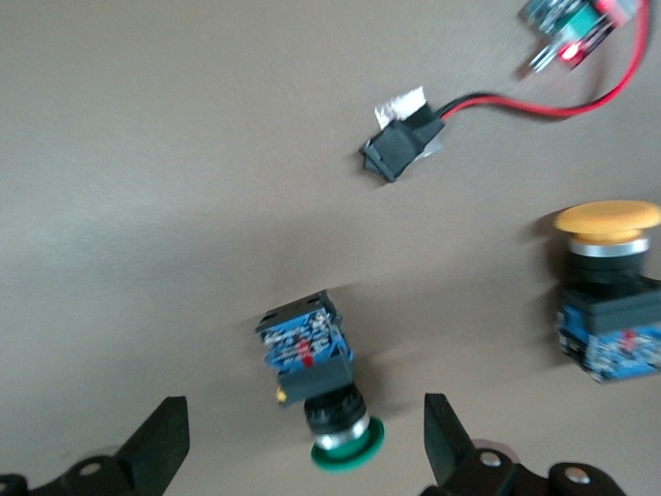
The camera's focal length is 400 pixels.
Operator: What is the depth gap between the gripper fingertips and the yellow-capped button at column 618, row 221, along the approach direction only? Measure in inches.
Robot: ~0.5 in.
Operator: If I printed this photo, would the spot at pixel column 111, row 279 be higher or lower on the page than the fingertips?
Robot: Higher.
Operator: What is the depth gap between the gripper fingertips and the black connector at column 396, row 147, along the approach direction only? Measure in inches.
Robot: ~0.8 in.
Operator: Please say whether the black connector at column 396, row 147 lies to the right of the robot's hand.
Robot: Yep.
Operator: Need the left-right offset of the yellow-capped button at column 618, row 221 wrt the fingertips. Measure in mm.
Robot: Right by 132 mm.
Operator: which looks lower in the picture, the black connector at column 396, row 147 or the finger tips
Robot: The finger tips.
